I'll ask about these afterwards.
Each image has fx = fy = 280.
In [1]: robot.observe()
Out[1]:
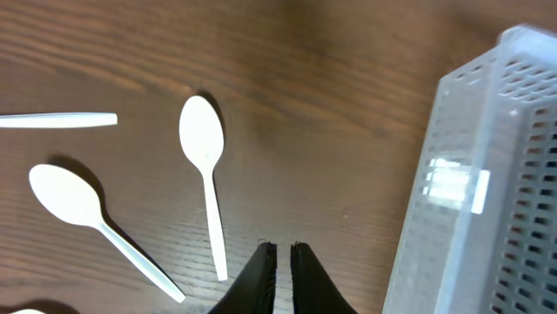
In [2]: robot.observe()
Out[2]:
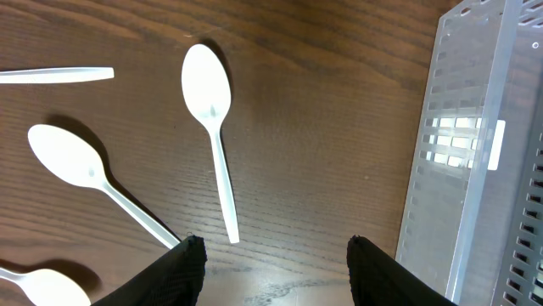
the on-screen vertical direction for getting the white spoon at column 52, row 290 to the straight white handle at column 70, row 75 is up
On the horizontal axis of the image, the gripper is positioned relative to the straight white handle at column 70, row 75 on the right.
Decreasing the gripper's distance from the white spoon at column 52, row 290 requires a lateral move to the left.
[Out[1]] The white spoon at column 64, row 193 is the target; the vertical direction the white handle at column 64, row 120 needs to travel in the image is down.
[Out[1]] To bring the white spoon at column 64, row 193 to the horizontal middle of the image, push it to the right.
